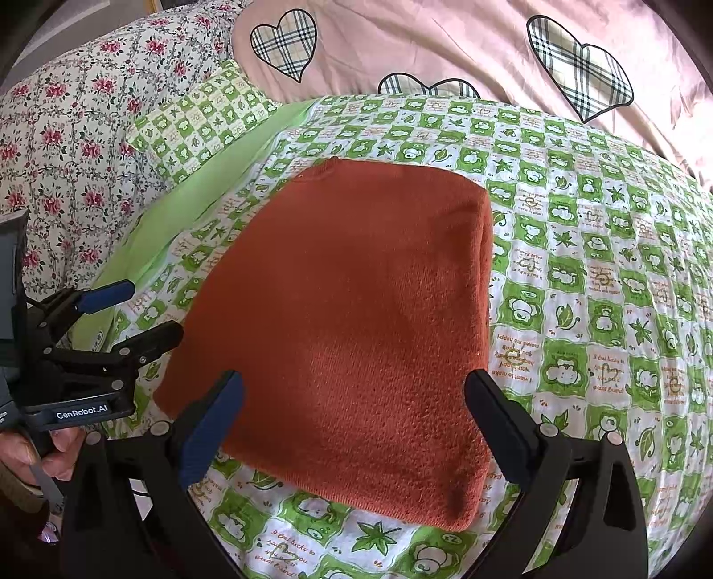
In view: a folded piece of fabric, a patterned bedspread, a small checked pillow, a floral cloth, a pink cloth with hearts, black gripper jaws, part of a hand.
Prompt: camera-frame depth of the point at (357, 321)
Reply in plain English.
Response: Somewhere near 167mm.

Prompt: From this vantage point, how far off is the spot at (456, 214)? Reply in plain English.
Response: Its depth is about 200mm.

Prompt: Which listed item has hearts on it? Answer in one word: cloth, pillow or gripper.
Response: Cloth

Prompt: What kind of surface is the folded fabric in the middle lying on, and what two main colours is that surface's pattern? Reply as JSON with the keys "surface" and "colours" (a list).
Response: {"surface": "patterned bedspread", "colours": ["green", "white"]}

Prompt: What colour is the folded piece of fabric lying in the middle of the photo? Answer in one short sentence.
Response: The folded fabric is rust-orange.

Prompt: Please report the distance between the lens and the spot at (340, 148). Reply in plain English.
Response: Roughly 373mm.

